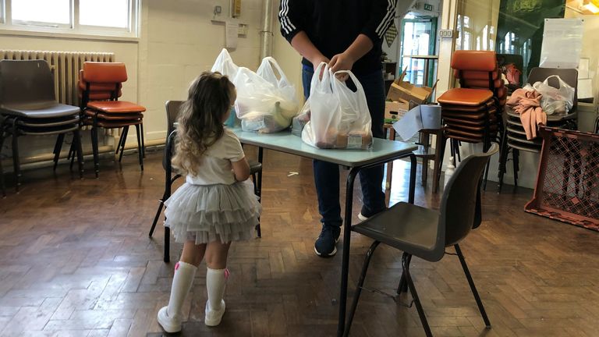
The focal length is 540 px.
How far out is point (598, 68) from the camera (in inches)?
159

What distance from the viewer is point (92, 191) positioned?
3861 mm

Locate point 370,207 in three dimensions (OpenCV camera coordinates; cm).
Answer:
(38, 21, 291)

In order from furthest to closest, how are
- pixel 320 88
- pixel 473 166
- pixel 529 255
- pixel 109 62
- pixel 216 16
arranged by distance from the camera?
pixel 216 16
pixel 109 62
pixel 529 255
pixel 320 88
pixel 473 166

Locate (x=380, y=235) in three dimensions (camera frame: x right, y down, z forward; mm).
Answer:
(284, 235, 1912)

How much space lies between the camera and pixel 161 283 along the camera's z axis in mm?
2414

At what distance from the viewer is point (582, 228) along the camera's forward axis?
11.3ft

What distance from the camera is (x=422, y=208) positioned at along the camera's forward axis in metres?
2.22

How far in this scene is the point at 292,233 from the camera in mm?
3139

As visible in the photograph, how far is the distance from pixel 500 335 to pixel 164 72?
14.1 feet

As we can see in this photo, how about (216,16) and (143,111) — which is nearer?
(143,111)

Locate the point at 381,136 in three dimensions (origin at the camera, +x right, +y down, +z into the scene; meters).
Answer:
(0.42, -0.16, 2.78)

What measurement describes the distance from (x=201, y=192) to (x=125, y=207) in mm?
1707

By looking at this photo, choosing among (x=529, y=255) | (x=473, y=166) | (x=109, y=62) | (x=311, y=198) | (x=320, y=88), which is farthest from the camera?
(x=109, y=62)

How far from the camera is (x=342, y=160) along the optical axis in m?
1.89

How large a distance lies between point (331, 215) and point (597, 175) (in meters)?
1.96

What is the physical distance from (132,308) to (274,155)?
10.8 feet

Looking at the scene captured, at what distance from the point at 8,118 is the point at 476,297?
3361mm

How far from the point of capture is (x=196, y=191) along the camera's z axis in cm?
201

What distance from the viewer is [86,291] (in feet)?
7.54

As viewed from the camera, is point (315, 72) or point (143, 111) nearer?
point (315, 72)

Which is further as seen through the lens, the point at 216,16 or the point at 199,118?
the point at 216,16

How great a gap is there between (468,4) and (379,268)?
121 inches
